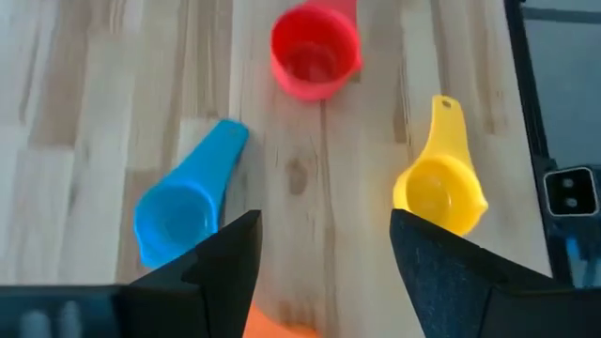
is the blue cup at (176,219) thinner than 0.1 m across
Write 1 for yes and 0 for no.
1
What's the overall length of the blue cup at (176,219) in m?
about 0.105 m
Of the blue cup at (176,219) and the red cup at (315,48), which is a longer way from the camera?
the red cup
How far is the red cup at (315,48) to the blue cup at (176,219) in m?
about 0.211 m
